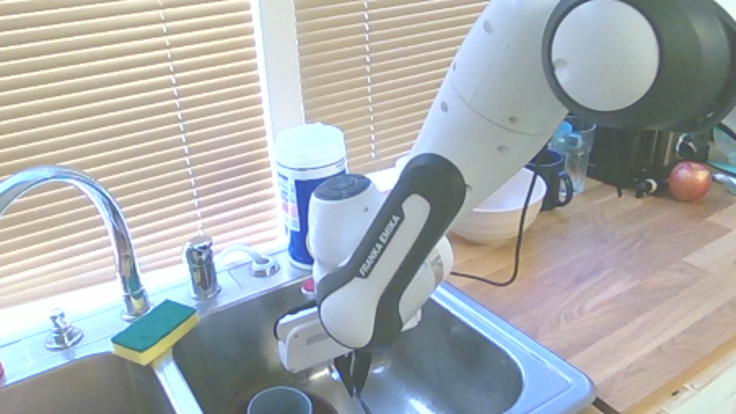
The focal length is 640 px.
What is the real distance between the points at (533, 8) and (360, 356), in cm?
56.2
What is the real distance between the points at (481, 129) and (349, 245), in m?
0.26
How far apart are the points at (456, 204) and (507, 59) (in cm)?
13.2
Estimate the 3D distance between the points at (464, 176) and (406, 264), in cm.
10.3
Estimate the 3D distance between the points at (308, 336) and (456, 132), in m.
0.39
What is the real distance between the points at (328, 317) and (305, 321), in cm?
15.6
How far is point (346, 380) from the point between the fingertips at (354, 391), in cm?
4.5
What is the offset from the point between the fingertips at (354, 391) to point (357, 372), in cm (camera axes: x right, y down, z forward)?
0.4, -3.8, -3.1
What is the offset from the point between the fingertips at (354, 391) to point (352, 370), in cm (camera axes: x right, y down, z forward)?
-0.3, -4.2, -3.7
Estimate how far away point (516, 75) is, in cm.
50.8
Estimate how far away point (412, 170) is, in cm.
56.8
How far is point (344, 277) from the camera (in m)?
0.65
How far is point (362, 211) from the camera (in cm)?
72.9
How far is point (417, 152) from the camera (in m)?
0.58
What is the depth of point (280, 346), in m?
0.82
